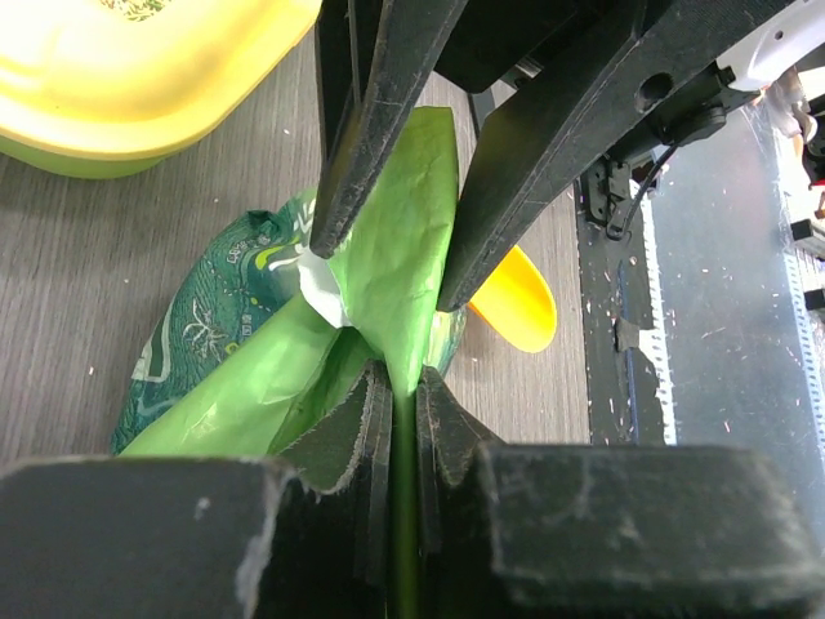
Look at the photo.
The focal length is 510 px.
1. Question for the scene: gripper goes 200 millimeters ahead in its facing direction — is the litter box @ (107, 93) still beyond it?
No.
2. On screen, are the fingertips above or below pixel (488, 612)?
In the frame, the fingertips are above pixel (488, 612).
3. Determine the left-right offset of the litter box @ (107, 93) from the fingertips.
It comes to 11.2 centimeters to the left.
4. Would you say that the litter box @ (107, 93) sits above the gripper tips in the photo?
Yes.
